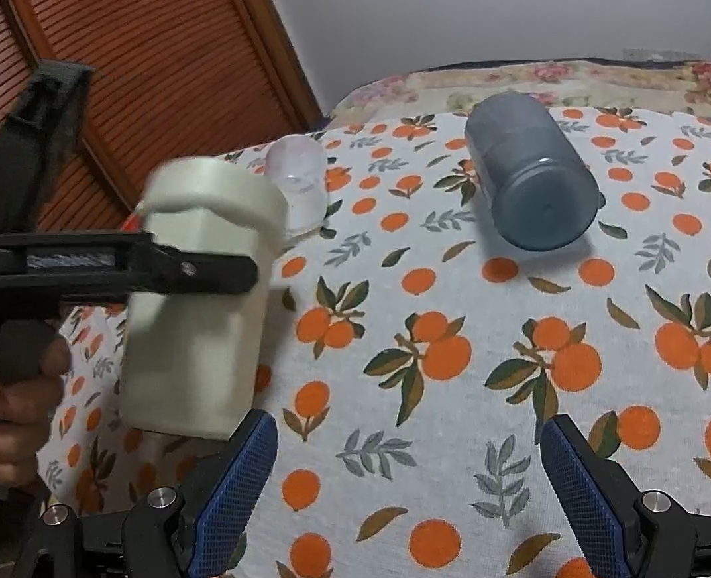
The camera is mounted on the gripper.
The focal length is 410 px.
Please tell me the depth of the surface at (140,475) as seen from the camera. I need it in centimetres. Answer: 21.8
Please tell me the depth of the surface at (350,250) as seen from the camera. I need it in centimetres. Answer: 29.0
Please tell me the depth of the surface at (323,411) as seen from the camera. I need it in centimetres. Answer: 20.5
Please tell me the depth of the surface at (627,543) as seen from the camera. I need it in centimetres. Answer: 5.3
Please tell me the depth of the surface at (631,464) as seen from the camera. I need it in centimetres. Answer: 12.7
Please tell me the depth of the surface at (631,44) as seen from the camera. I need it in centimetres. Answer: 141.1
